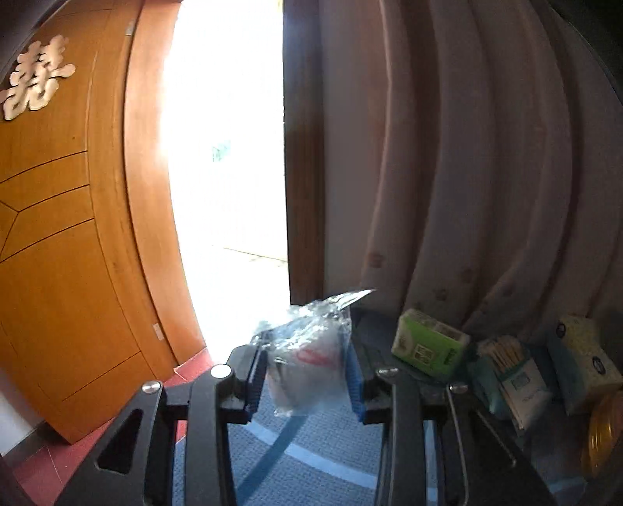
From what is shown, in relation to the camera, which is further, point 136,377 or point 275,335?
point 136,377

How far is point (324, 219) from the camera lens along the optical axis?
31.6 cm

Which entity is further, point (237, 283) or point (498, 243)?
point (237, 283)

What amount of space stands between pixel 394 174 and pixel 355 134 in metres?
0.09

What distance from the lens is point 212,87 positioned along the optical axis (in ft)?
6.61

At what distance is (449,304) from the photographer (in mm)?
234

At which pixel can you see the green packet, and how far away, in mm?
(430, 348), 185 mm

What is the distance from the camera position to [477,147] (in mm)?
148

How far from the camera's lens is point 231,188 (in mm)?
2347

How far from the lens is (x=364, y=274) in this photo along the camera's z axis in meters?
0.26

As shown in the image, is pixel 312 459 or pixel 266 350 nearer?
pixel 266 350

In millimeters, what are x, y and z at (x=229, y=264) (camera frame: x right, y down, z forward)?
(-731, -16, 2230)

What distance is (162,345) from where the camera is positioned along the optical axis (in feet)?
3.12

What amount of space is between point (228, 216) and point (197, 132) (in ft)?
3.57

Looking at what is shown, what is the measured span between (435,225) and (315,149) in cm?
17.5

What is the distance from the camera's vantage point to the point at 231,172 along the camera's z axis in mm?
2274

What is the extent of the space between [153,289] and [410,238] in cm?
102.2

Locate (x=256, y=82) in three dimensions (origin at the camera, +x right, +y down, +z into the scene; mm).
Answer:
(-451, -1726, 1725)
